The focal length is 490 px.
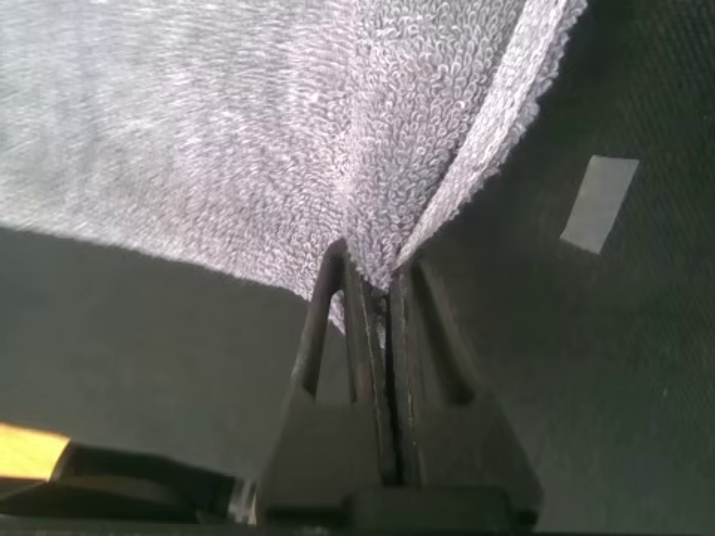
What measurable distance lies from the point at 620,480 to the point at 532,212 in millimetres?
133

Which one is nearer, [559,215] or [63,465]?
[559,215]

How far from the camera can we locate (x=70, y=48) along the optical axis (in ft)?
0.463

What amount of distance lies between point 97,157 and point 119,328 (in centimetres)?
8.0

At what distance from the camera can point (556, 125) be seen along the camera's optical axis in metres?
0.142

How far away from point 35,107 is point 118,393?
13.5 centimetres

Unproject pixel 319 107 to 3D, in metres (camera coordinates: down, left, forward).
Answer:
(-0.046, 0.011, 0.140)

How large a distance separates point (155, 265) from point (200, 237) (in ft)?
0.101

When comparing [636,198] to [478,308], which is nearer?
[636,198]

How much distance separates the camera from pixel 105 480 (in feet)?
1.206

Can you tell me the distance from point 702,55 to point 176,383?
22.1 cm

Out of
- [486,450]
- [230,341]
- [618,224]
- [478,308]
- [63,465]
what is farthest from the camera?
[63,465]

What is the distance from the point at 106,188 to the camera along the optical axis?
0.535 feet

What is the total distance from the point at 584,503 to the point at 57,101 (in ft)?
0.866

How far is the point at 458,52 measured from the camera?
0.123 metres

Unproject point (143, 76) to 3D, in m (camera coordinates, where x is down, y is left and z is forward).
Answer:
(-0.058, 0.065, 0.144)

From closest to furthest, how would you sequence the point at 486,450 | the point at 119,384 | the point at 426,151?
the point at 486,450 → the point at 426,151 → the point at 119,384

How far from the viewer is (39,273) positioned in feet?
0.642

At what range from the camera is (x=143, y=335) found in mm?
205

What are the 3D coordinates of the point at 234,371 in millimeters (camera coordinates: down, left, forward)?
(45, 54, 208)

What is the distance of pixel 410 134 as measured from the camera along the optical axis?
132 millimetres

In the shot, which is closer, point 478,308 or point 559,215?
point 559,215

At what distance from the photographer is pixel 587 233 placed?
0.515 feet
